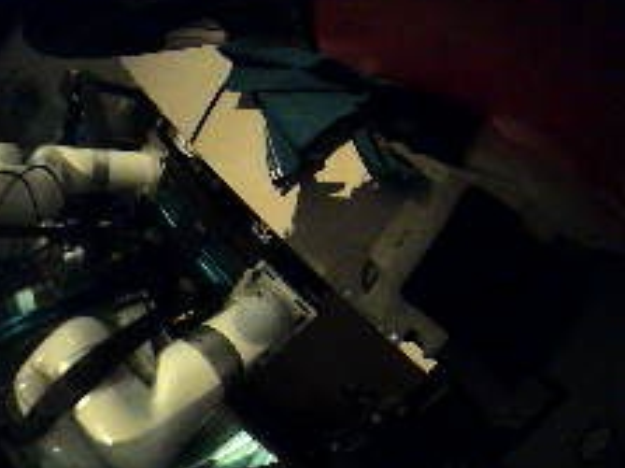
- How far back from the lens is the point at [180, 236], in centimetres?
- Roughly 45.9 centimetres.
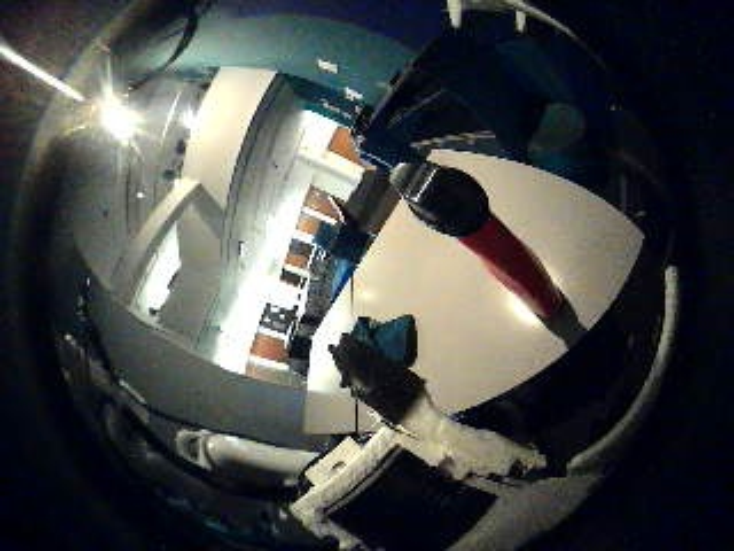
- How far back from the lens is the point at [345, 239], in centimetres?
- Roughly 222.9 centimetres.
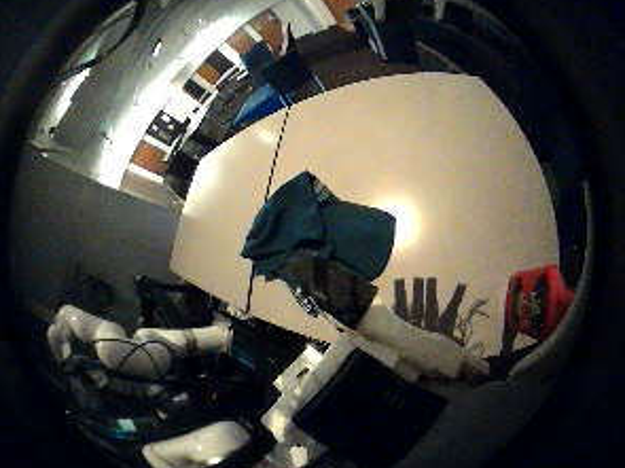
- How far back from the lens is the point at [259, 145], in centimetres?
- Roughly 63.0 centimetres.
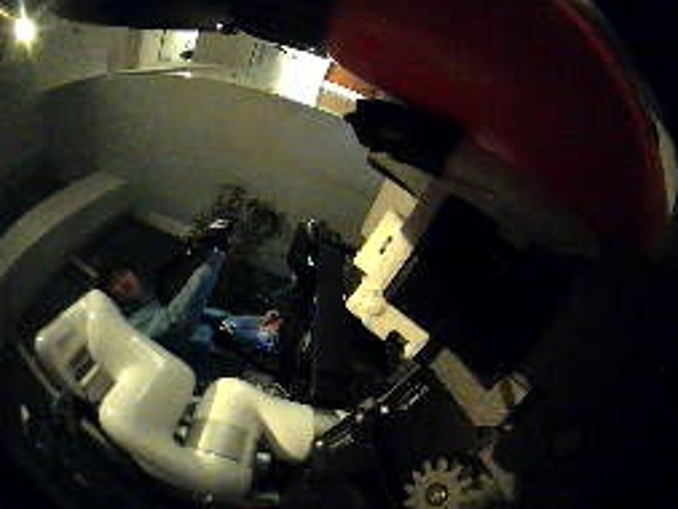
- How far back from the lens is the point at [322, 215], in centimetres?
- Roughly 186.2 centimetres.
